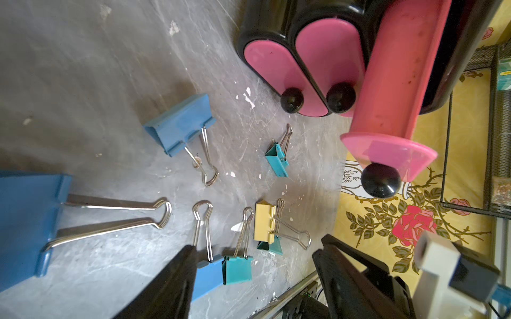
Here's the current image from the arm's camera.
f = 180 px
On which side, left or right, of the fingers is the teal clip at <273, 247>? Reply in plain English. Answer: Confirmed: right.
Along the gripper's pointing direction, would the gold clip at <263, 223> lie beyond a 300 millimeters advance? Write 1 for yes and 0 for no. Answer: 0
Estimate the distance between the camera and the teal clip at <273, 247>. Roughly is fine. Reply in plain English. Answer: Depth: 274 millimeters.
What is the lateral distance, with direction, from the gripper tips to the gold clip at <263, 223>? Roughly is fine. Reply in plain English. Answer: Just about 10 millimeters right.
